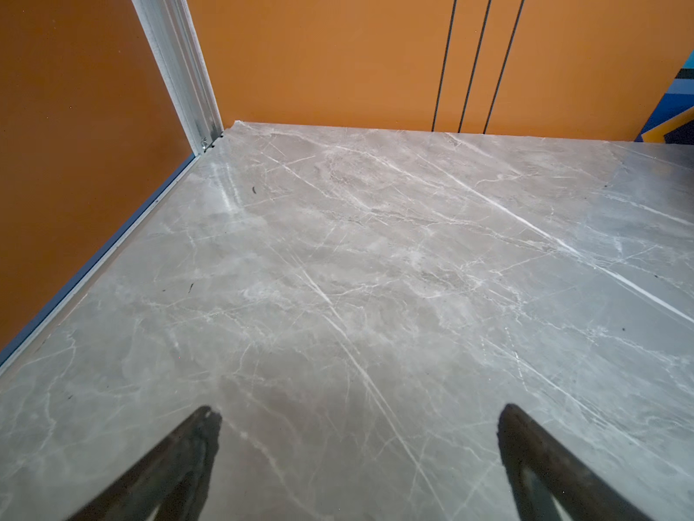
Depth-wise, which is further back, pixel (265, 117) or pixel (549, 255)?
pixel (265, 117)
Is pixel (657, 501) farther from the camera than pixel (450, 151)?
no
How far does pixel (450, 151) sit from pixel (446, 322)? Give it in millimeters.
242 mm
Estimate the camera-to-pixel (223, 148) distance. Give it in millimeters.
378 mm
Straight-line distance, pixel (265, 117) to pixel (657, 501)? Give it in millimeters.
510 mm
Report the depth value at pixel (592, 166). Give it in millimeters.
332 mm
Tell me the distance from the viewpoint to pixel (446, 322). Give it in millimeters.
203 mm
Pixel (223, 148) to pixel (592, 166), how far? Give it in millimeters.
452 mm
